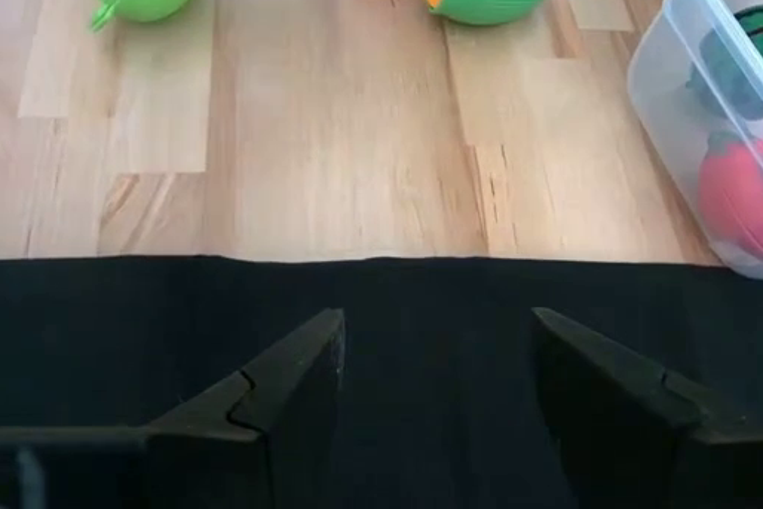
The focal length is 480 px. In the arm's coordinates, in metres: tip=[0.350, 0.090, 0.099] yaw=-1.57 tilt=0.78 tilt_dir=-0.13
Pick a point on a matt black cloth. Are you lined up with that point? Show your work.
Matt black cloth: pixel (417, 346)
Going straight down, the gripper lands at: (393, 387)
Error right in the picture ≈ 0.010 m
Error up in the picture ≈ 0.018 m
Picture right, in the arm's axes = (cos(yaw), sin(yaw)) = (cos(-1.57), sin(-1.57)) = (0.001, -1.000)
Picture up, in the arm's axes = (-sin(yaw), cos(yaw)) = (1.000, 0.001)
Move = error right · picture right + error up · picture up = 0.010 · (0.001, -1.000) + 0.018 · (1.000, 0.001) = (0.018, -0.010) m
Target = tip + move = (0.350, 0.090) + (0.018, -0.010) = (0.368, 0.080) m
Length of the move = √(0.018² + (-0.010)²) = 0.021 m
Lined up (within 0.02 m)? 0.021 ≥ 0.02, so no
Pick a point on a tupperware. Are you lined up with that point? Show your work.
Tupperware: pixel (668, 123)
Going straight down, the gripper lands at: (393, 387)
Error right in the picture ≈ 0.153 m
Error up in the picture ≈ 0.144 m
Picture right, in the arm's axes = (cos(yaw), sin(yaw)) = (cos(-1.57), sin(-1.57)) = (0.001, -1.000)
Picture up, in the arm's axes = (-sin(yaw), cos(yaw)) = (1.000, 0.001)
Move = error right · picture right + error up · picture up = 0.153 · (0.001, -1.000) + 0.144 · (1.000, 0.001) = (0.144, -0.153) m
Target = tip + move = (0.350, 0.090) + (0.144, -0.153) = (0.494, -0.063) m
Length of the move = √(0.144² + (-0.153)²) = 0.210 m
Lined up (within 0.02 m)? 0.210 ≥ 0.02, so no
